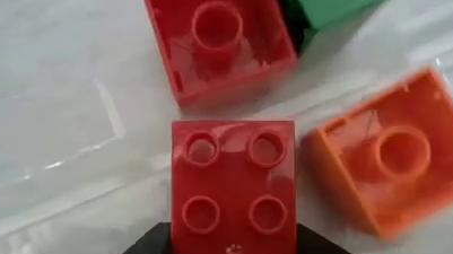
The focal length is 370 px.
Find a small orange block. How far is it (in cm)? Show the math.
Location: (398, 158)
Opposite edges: (365, 102), (428, 214)
Size in pixels = √((428 - 365)² + (214 - 102)²) = 129 px
Real size ≈ 3.1 cm
Distance = focal length · real size / size in pixels = 370 · 3.1 / 129 = 8.9 cm
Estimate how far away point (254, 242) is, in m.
0.088
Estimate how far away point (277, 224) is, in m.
0.088
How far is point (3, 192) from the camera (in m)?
0.120
